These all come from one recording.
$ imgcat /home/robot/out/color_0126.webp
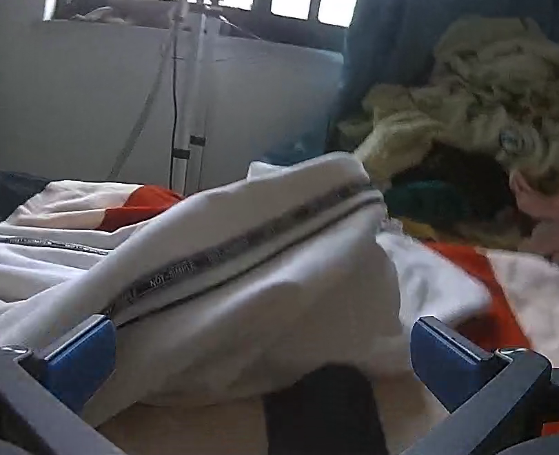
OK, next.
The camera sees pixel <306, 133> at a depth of 166 centimetres.
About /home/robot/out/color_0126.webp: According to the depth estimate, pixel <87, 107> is 166 centimetres from the camera.
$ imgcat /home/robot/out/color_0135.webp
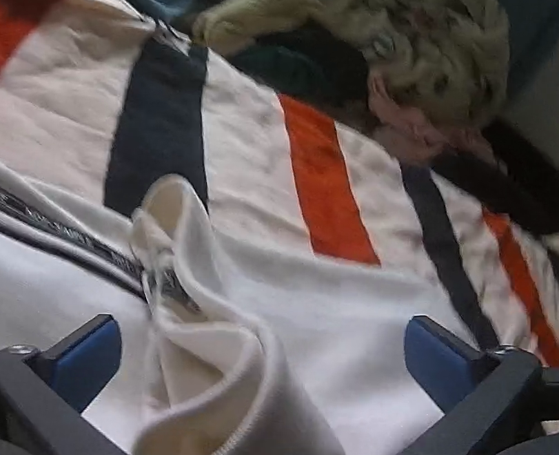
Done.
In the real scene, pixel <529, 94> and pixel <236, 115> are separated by 192 centimetres, point to point.
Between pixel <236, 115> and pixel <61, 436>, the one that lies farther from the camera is pixel <236, 115>.
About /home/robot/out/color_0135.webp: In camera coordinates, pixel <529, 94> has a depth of 205 centimetres.
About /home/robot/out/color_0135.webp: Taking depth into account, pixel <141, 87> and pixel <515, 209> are 124 centimetres apart.
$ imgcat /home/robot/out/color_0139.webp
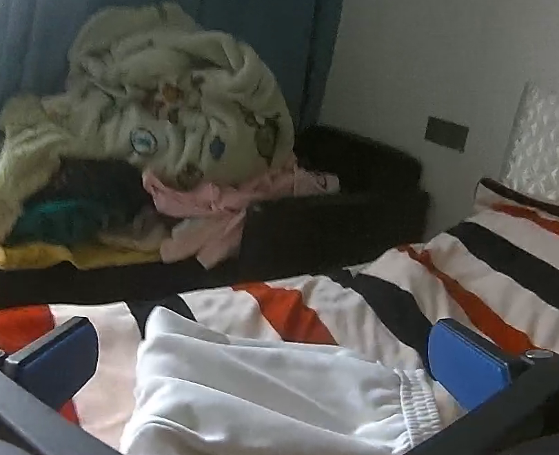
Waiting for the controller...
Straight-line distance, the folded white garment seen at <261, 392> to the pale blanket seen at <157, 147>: 99 centimetres.
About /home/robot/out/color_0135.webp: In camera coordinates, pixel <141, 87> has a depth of 50 centimetres.
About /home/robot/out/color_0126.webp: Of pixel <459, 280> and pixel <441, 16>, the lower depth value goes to pixel <459, 280>.
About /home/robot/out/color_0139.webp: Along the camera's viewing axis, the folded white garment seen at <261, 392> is 56 centimetres out.
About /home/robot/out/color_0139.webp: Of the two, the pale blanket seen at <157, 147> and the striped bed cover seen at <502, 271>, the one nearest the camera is the striped bed cover.
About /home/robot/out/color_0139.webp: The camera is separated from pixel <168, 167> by 139 centimetres.
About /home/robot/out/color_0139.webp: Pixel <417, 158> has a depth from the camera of 179 centimetres.
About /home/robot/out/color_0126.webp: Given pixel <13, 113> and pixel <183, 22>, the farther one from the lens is pixel <13, 113>.
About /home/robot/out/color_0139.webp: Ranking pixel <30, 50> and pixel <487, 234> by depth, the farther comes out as pixel <30, 50>.
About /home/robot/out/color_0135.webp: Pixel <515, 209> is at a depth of 141 centimetres.
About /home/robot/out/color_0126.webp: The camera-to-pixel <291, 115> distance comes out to 169 centimetres.
